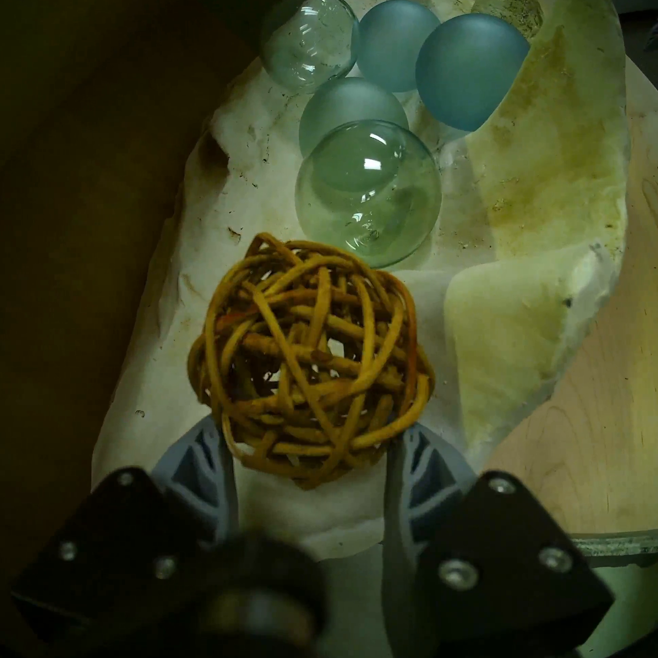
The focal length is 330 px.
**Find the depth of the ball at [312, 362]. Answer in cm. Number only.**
9.0

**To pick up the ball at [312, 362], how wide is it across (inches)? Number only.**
2.8

